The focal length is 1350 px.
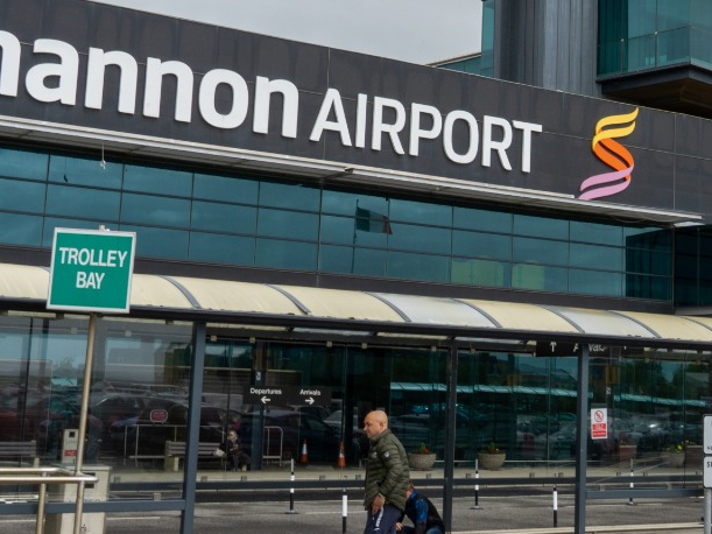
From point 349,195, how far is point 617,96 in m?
11.9

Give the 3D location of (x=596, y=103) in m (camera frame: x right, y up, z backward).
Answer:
(5.68, 3.89, -31.55)

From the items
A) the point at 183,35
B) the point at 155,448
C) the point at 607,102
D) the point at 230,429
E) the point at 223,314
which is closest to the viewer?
the point at 223,314

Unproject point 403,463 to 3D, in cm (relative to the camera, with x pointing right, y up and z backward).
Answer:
(46, -180, -1261)

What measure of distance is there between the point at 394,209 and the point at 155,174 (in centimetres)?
534

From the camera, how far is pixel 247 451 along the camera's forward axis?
66.7ft

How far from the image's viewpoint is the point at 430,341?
20.8m

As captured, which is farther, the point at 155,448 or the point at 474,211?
the point at 474,211

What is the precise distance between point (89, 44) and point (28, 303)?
1406cm

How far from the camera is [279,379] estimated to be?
2237 centimetres

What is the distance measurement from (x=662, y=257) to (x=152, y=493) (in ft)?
62.4

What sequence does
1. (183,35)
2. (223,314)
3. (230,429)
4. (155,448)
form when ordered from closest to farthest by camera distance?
(223,314), (155,448), (230,429), (183,35)

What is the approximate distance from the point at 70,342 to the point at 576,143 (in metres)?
17.2

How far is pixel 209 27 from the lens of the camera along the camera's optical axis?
26.4m

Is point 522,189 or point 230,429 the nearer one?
point 230,429

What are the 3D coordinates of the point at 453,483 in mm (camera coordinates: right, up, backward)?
(1277, -2779, -17601)

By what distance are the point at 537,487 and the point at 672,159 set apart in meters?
14.4

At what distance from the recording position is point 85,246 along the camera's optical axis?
1162 cm

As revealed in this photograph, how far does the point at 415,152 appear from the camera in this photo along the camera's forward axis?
28.6 meters

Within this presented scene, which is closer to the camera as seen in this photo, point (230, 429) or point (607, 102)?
point (230, 429)

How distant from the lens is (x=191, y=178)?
26.7m

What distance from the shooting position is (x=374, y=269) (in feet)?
93.8

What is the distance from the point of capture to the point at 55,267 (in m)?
11.6
